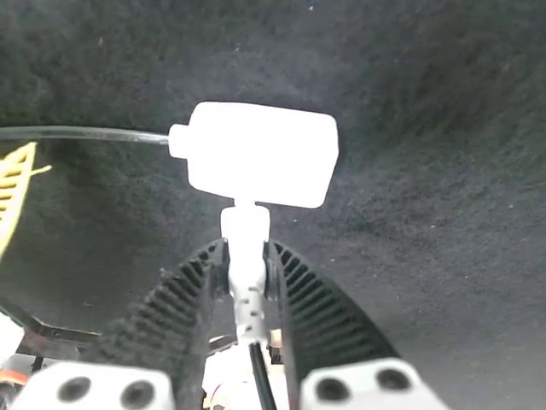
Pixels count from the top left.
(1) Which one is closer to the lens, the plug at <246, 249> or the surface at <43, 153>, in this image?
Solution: plug at <246, 249>
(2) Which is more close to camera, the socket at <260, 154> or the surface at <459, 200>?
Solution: socket at <260, 154>
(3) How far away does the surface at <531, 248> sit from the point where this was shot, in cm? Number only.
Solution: 17.8
